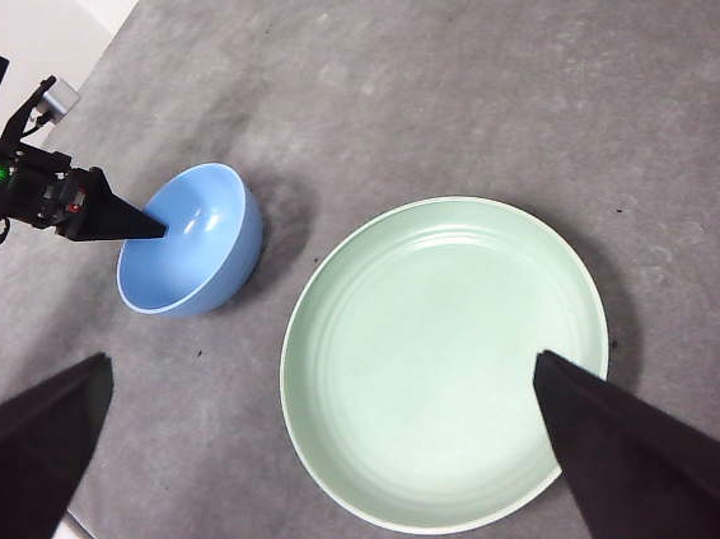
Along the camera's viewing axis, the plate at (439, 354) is 35 cm out.
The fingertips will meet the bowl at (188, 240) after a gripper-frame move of 12 cm left, 12 cm down and 37 cm forward.
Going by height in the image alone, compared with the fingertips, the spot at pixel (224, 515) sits lower.
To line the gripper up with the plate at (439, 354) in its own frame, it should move 7 cm right and 12 cm down.
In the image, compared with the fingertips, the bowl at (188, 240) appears higher.
